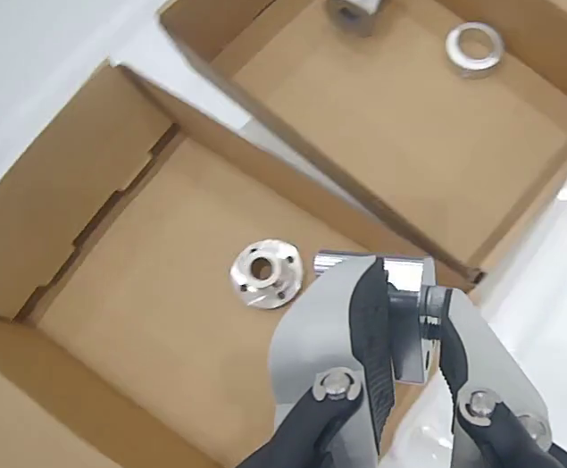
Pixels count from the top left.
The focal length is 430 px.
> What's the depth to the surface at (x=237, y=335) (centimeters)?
That's 34 cm.
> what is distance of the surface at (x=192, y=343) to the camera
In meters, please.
The surface at (x=192, y=343) sits about 0.35 m away.
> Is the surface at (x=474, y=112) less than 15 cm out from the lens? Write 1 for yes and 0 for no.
0
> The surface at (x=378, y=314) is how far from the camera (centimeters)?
Approximately 12 cm.
